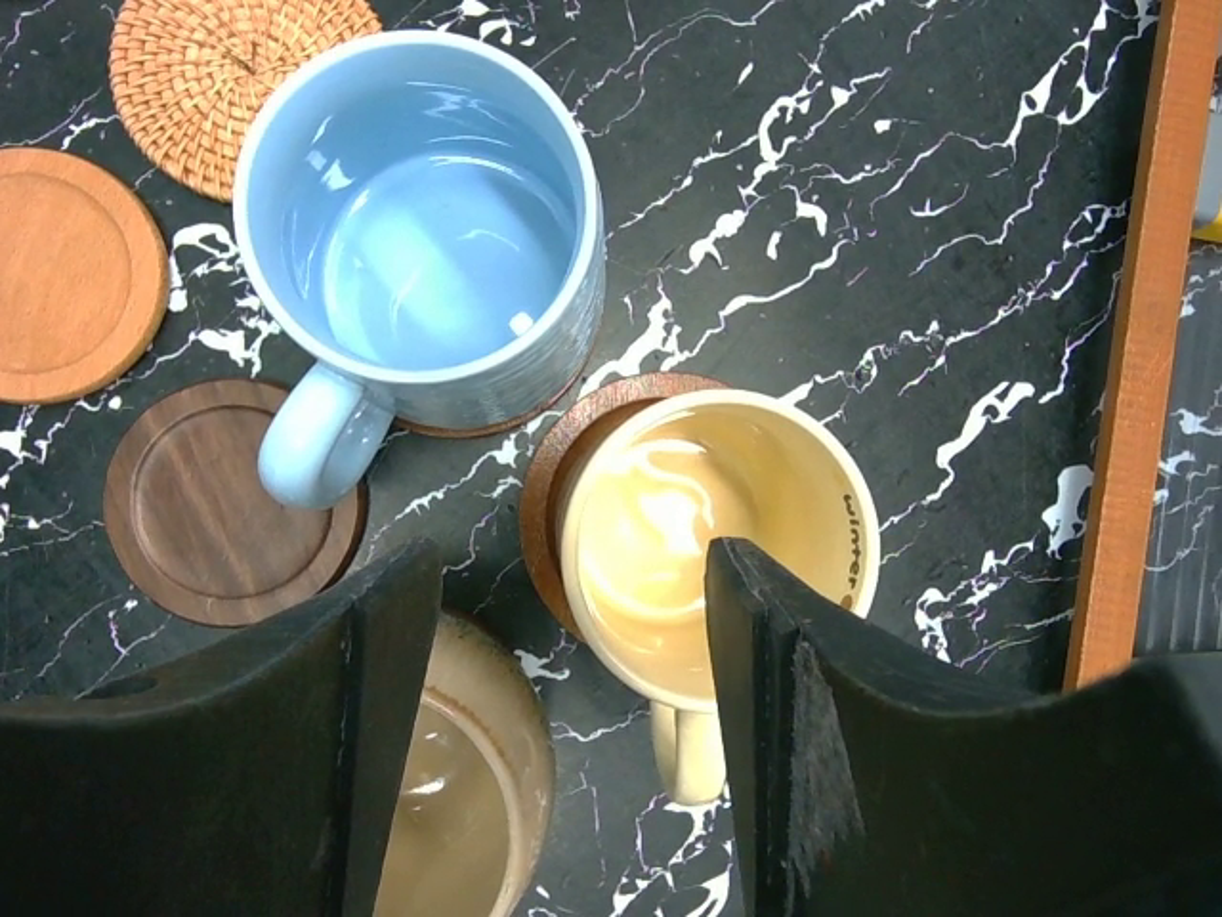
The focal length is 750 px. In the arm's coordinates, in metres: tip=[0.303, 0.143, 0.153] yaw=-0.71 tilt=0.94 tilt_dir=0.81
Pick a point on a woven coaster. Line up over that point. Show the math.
Woven coaster: pixel (197, 65)
Spot straight below the gripper: (564, 543)
Offset right in the picture: about -0.131 m
Offset up in the picture: about 0.167 m
Picture right, in the arm's axes = (cos(yaw), sin(yaw)) = (cos(-0.71), sin(-0.71)) = (0.758, -0.652)
Picture up, in the arm's axes = (-sin(yaw), cos(yaw)) = (0.652, 0.758)
Move = offset right * picture right + offset up * picture up = -0.131 * (0.758, -0.652) + 0.167 * (0.652, 0.758) = (0.010, 0.212) m
Target = tip + move = (0.303, 0.143) + (0.010, 0.212) = (0.313, 0.355) m
Length of the move = sqrt(0.010^2 + 0.212^2) = 0.212 m
Lined up already (within 0.02 m)? 0.212 >= 0.02, so no
